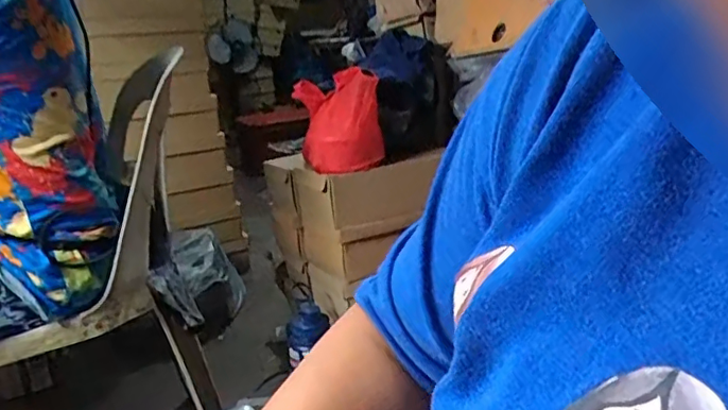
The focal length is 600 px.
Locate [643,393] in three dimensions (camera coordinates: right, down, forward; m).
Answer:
(0.075, 0.051, 0.161)

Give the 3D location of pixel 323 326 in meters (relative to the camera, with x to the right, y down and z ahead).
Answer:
(-0.073, 0.218, 1.073)

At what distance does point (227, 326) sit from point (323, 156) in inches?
30.52

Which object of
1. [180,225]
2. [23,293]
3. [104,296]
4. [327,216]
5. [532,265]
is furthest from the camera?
[180,225]

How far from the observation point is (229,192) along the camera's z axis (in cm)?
194.4

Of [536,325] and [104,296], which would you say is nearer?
[536,325]

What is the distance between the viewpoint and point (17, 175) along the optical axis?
803 millimetres

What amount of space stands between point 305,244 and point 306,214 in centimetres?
8.3

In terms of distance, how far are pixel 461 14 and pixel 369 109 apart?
0.839 feet

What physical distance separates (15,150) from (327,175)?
482 mm

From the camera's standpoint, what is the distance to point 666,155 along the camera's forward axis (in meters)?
0.171

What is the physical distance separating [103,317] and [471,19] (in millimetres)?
799

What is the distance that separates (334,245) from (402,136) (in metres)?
0.253

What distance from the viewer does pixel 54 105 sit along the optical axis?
81.5 cm

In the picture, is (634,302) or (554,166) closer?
(634,302)

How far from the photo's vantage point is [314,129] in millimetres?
1167

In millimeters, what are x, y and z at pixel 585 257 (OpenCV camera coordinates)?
(67, 16, 182)

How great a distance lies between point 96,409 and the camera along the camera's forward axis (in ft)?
4.169

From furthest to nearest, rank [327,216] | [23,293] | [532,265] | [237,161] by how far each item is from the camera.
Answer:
[237,161]
[327,216]
[23,293]
[532,265]

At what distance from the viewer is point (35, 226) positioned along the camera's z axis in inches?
32.50

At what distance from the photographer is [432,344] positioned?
1.021ft

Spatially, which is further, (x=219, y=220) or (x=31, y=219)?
(x=219, y=220)

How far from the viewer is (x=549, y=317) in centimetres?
19.0
